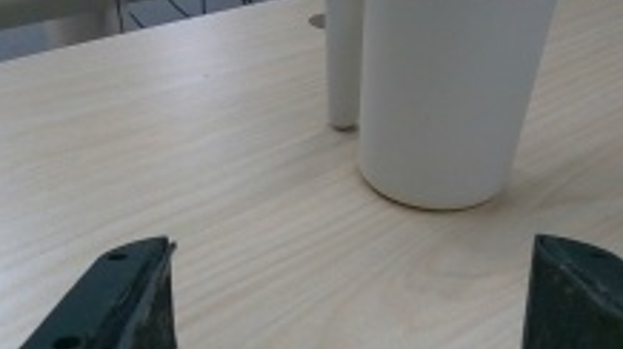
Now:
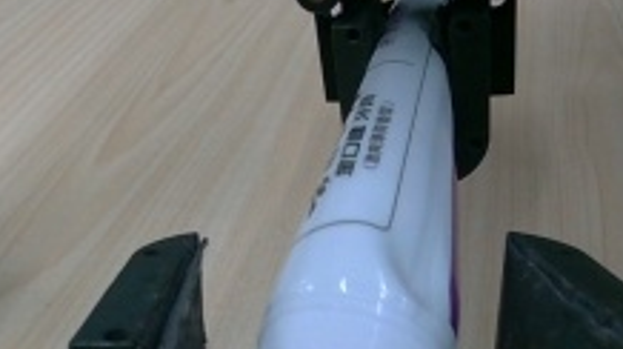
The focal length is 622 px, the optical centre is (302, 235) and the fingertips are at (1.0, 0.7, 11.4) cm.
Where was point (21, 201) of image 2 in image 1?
[581, 155]
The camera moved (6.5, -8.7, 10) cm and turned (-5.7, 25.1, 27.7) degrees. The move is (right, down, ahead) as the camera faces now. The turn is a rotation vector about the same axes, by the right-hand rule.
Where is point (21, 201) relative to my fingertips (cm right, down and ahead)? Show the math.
Same point in image 1: (581, 155)
Lens distortion: small
Without the rotation = (581, 155) rotated by (5.7, -25.1, -27.7) degrees = (226, 49)
Disparity in x = 226 - 21 = 205 px
Pixels from centre = 226 - 302 = -76 px
Depth = (focal length * move right - pixels from centre * move ahead) / disparity = (622 * 6.5 - (-76) * 10) / 205 = (4043 - (-760)) / 205 = 4803 / 205 = 23.4 cm
Right of the camera = (x - centre x) * depth / focal length = (21 - 302) * 23.4 / 622 = -10.6 cm
Down from the camera = (y - centre y) * depth / focal length = (201 - 235) * 23.4 / 622 = -1.3 cm
From the fingertips = (right, down, depth) - fingertips = (-10.6, -1.3, 23.4) - (1.0, 0.7, 11.4) = (-11.6, -2.0, 12.0) cm
Between the fingers? no
